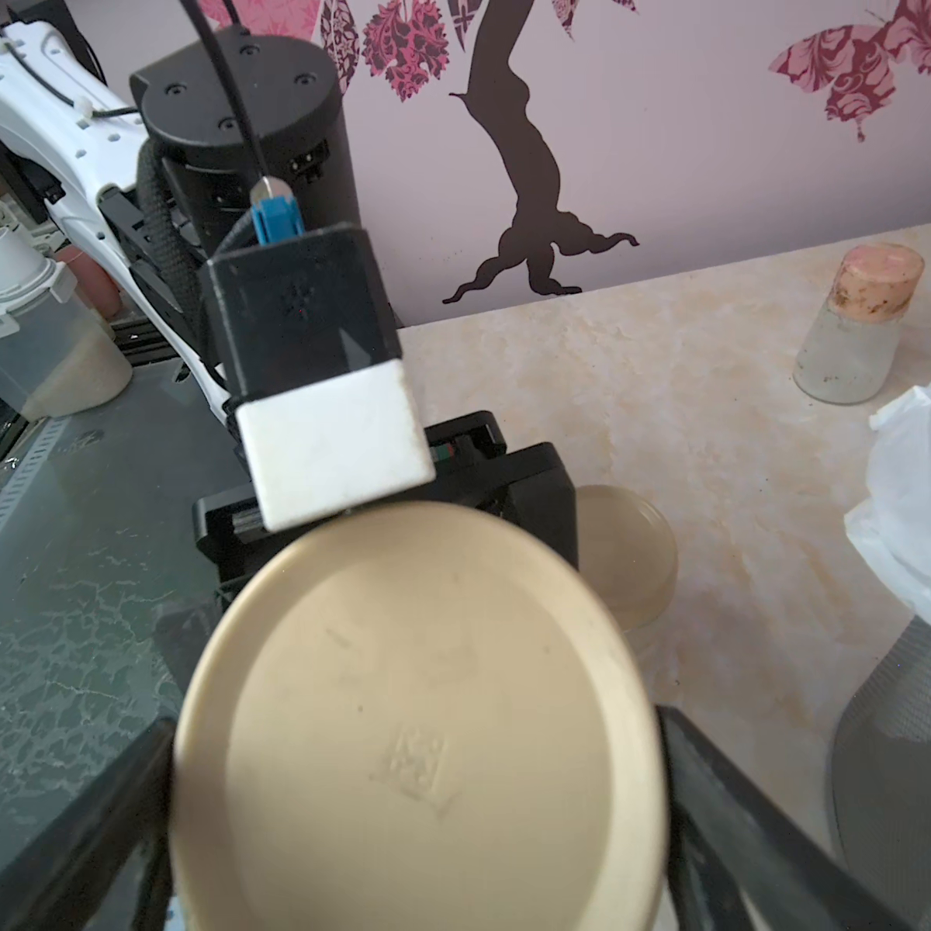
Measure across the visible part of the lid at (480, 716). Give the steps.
Physical span ≈ 7.6 cm
Opposite edges: (181, 716), (655, 716)
Apparent span = 655 - 181 = 474 px
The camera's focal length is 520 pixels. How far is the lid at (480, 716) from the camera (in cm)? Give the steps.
Depth = focal length × physical span / apparent span = 520 × 7.6 / 474 = 8.3 cm
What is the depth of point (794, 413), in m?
0.462
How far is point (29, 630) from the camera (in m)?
0.518
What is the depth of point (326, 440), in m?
0.093
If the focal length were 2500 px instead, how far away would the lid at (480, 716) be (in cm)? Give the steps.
Depth = focal length × physical span / apparent span = 2500 × 7.6 / 474 = 40.1 cm
